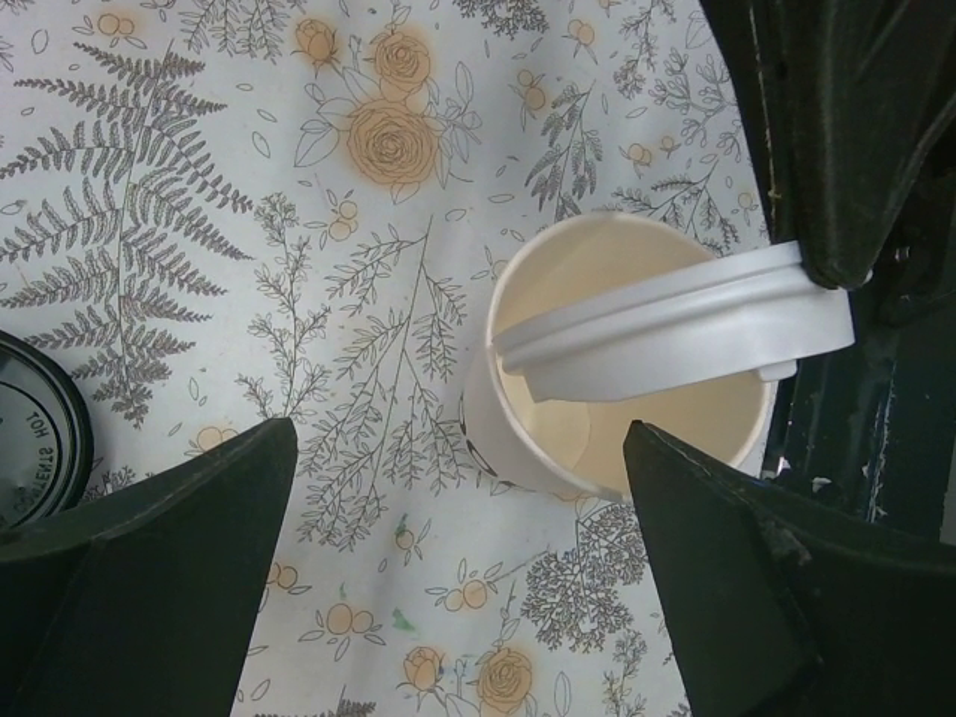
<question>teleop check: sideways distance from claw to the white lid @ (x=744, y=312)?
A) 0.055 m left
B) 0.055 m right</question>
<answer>B)</answer>
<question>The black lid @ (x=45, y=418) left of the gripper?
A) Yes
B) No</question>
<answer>A)</answer>
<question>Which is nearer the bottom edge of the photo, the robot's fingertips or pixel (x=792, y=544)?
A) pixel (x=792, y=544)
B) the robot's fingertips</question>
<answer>A)</answer>
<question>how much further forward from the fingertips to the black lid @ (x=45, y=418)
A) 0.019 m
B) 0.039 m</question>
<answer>B)</answer>
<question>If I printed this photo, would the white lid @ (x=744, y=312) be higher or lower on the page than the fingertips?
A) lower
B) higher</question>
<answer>B)</answer>
